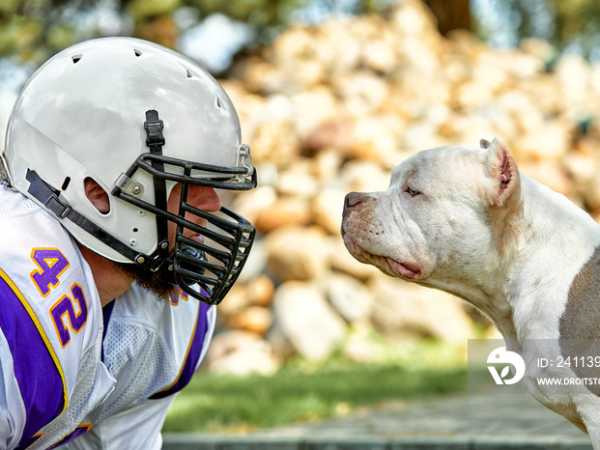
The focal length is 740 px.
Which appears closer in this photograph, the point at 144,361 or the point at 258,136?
the point at 144,361

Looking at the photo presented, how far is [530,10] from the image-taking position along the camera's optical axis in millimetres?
28168

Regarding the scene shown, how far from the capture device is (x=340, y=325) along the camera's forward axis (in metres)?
10.5

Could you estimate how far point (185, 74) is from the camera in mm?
2904

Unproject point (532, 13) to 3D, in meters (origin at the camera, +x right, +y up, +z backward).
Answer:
(8.99, 8.19, -28.24)

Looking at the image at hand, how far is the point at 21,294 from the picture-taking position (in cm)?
241

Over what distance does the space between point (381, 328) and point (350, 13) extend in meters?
14.3

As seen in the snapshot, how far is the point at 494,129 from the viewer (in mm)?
12334

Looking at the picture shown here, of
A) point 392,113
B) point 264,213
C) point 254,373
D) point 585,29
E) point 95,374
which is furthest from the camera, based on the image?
point 585,29

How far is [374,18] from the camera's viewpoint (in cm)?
1580

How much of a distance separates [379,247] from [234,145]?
0.82 metres

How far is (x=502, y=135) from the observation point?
12331 mm

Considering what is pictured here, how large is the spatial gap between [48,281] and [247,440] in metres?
3.30

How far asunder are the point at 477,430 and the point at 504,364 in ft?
6.96

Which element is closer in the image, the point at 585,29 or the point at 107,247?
the point at 107,247

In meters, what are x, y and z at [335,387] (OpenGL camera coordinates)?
(0.36, -1.65, -7.46)

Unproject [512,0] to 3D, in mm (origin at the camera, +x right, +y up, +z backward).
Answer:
(8127, 8589, -27981)

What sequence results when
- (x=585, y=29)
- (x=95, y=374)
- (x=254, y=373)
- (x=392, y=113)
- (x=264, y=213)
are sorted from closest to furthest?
(x=95, y=374) < (x=254, y=373) < (x=264, y=213) < (x=392, y=113) < (x=585, y=29)

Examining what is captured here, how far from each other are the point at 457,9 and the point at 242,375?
11322mm

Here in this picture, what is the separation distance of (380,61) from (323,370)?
759cm

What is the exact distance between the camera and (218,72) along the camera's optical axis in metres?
16.0

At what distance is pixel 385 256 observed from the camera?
330 centimetres

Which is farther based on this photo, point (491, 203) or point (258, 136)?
point (258, 136)
